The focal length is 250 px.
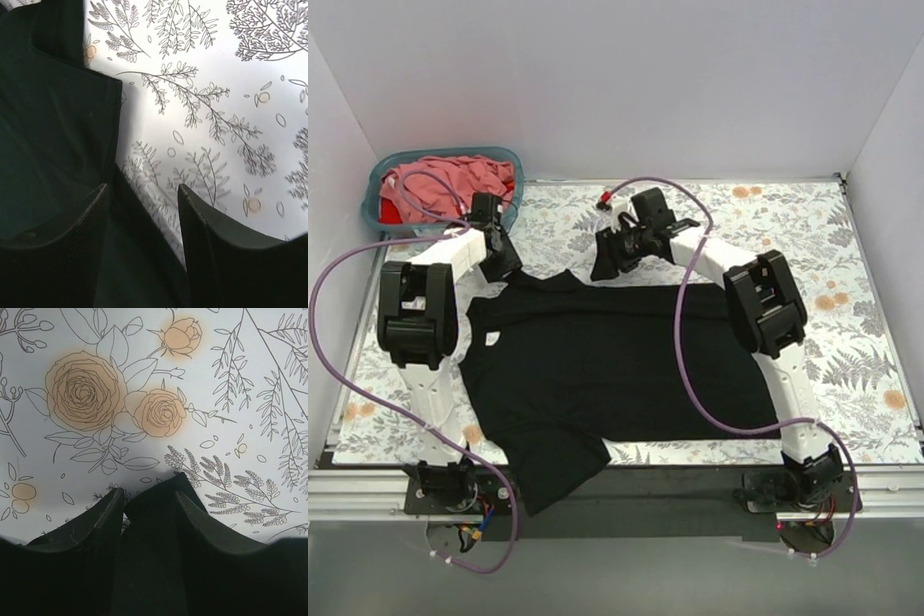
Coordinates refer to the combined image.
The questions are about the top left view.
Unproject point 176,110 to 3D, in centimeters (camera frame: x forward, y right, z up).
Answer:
(17.4, 1.5, 3.0)

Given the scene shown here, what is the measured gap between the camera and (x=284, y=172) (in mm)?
146

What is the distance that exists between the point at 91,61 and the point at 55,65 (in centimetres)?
2.8

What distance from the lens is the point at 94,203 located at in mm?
108

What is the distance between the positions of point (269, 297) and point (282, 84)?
0.130 metres

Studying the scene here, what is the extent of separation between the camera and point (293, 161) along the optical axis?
14.4 centimetres

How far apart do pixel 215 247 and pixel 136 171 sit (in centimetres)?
12.2

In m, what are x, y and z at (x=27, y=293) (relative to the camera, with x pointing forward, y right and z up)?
(0.054, -0.028, -0.031)

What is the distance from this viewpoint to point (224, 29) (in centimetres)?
16.0

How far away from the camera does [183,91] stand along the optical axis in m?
0.172

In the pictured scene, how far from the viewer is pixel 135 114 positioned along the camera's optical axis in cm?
18.8

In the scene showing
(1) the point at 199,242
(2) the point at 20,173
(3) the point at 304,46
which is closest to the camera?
(1) the point at 199,242

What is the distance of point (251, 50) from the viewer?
154 mm

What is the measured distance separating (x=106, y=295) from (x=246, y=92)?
0.557ft

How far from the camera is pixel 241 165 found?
156 mm

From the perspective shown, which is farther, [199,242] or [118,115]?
[118,115]

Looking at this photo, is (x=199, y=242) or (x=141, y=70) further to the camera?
(x=141, y=70)

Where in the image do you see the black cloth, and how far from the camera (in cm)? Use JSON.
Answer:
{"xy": [23, 141], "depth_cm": 22.7}
